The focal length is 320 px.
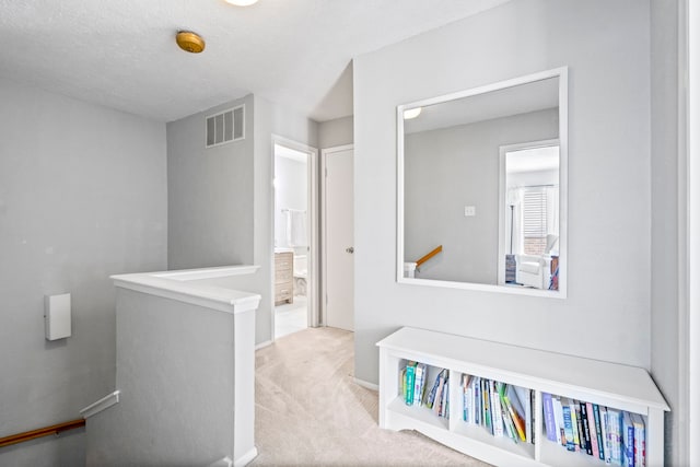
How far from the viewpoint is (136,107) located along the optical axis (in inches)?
133

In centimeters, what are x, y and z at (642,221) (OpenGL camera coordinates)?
(129, 5, -142)

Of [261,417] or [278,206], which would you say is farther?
[278,206]

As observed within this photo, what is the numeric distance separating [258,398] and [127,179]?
288cm

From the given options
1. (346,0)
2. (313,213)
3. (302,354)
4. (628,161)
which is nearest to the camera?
(628,161)

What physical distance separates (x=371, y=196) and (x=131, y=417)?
2084mm

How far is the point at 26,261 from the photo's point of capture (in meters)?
2.85

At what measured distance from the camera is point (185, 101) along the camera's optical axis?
3.21 m

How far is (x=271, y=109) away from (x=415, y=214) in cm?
199

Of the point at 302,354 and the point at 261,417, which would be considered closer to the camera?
the point at 261,417

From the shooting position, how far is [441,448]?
5.19ft

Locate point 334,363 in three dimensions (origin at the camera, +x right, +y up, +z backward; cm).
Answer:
(-13, -105, -260)

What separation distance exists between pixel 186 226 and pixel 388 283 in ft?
8.56

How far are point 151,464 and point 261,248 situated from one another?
69.4 inches

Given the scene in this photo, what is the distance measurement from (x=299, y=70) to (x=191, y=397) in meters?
2.39

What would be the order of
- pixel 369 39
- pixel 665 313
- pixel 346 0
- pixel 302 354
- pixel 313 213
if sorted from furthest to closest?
pixel 313 213 → pixel 302 354 → pixel 369 39 → pixel 346 0 → pixel 665 313

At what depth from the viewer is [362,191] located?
7.41 feet

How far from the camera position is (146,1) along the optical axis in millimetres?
1803

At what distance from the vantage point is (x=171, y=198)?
12.5ft

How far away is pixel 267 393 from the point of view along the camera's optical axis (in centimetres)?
215

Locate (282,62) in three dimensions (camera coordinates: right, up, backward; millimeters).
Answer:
(-519, 1315, -2486)

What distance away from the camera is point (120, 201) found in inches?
137
